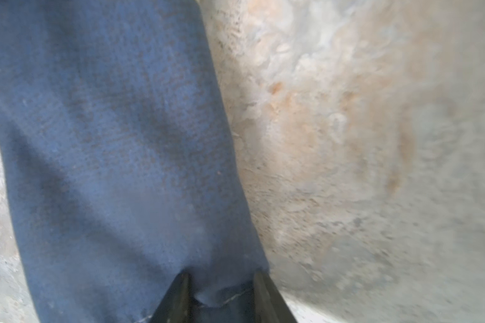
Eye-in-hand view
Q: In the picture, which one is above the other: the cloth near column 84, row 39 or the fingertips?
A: The cloth near column 84, row 39
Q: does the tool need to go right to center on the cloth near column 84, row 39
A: No
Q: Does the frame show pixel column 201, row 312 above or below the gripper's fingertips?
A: Below
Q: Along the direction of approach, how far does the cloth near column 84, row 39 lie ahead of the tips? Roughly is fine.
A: 1in
